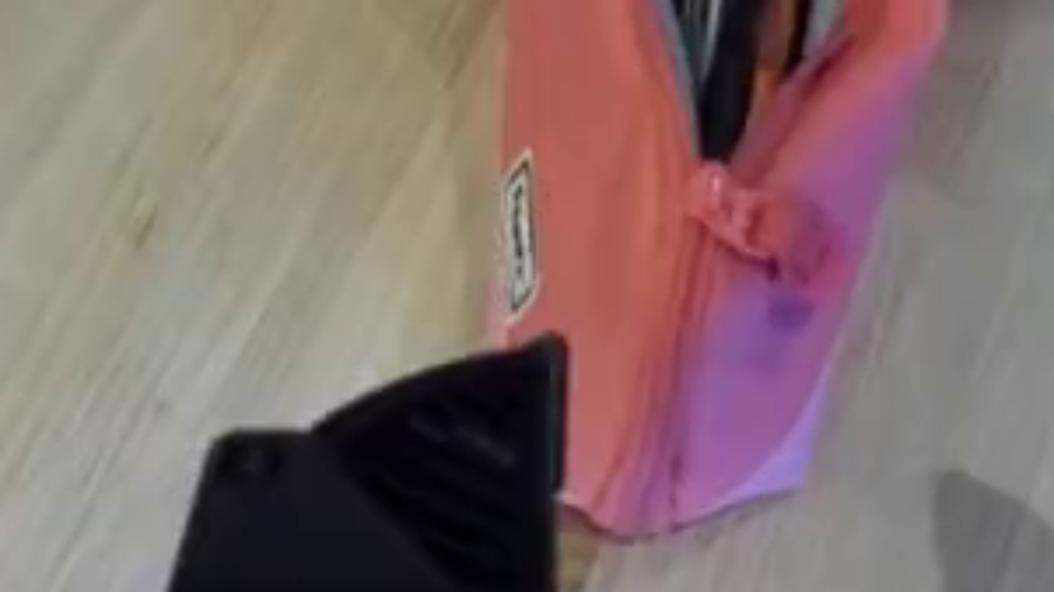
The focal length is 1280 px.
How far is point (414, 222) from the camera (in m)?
0.346
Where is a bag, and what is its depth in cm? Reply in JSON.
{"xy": [691, 201], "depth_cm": 24.4}
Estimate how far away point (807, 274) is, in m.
0.261
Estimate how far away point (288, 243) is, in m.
0.344
